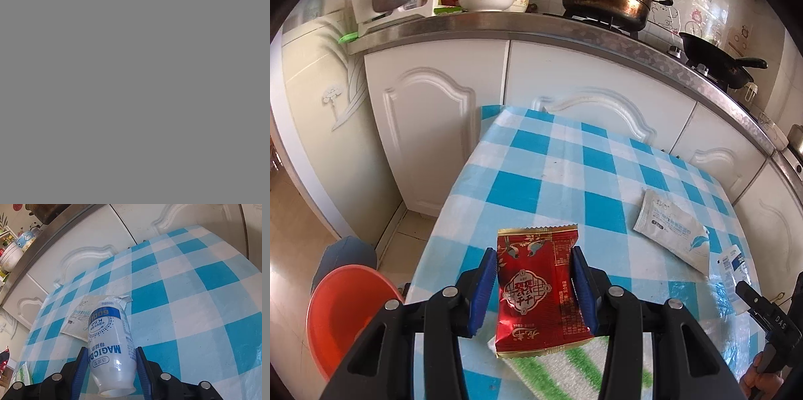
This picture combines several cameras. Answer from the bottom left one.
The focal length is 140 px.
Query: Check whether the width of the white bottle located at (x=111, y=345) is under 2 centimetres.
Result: nope
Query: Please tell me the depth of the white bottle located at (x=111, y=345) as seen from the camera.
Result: ~102 millimetres
